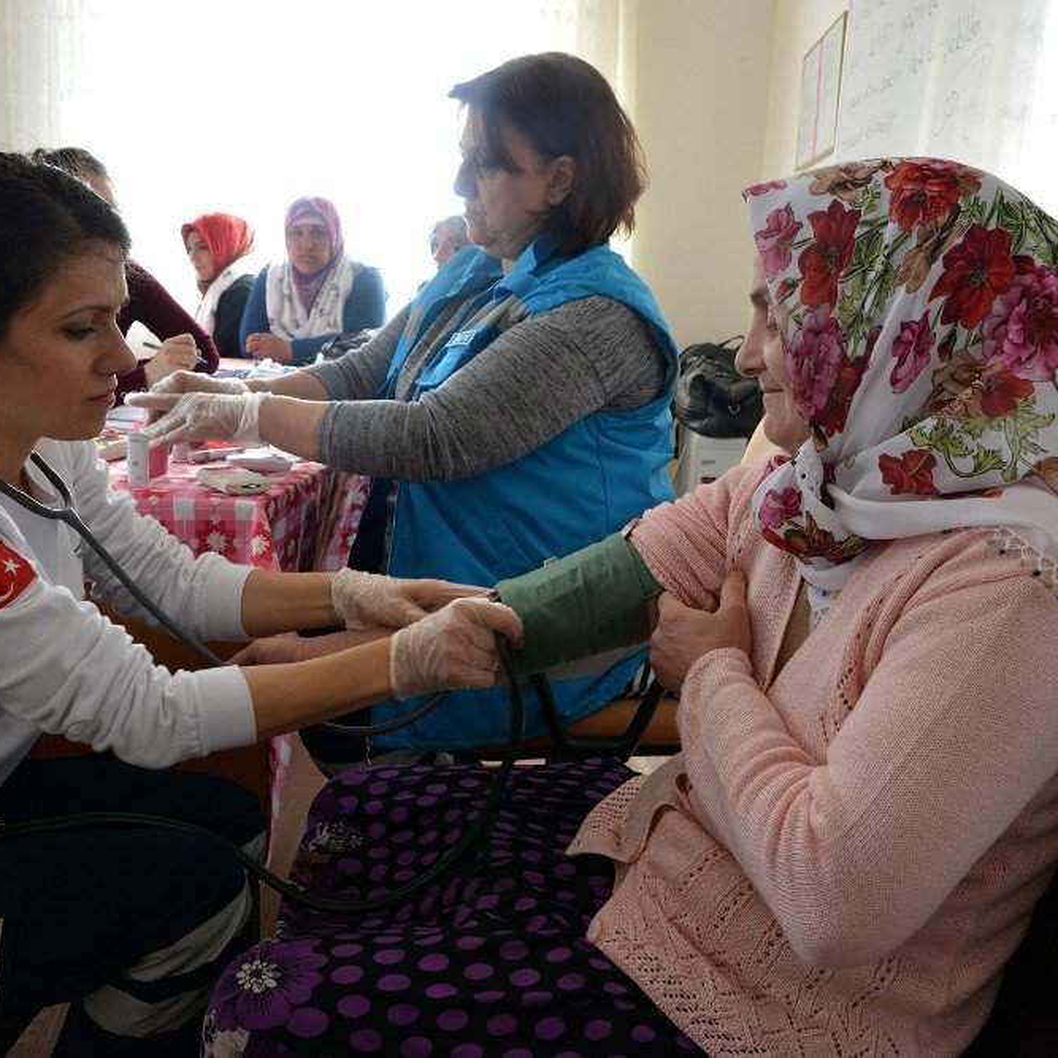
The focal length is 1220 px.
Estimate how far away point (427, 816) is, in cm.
106.8
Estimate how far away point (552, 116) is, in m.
1.392
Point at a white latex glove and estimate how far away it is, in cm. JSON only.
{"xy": [389, 598], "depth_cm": 120.8}
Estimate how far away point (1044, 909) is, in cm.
79.3
